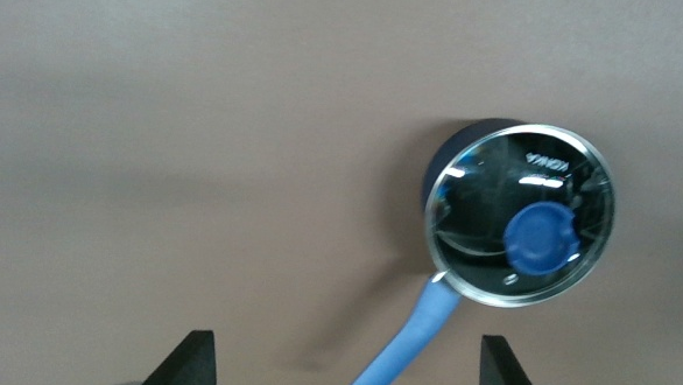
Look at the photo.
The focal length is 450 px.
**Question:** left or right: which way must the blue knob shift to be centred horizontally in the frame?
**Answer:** left

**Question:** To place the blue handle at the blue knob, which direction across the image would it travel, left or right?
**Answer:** right

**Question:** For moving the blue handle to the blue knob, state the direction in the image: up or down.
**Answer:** up

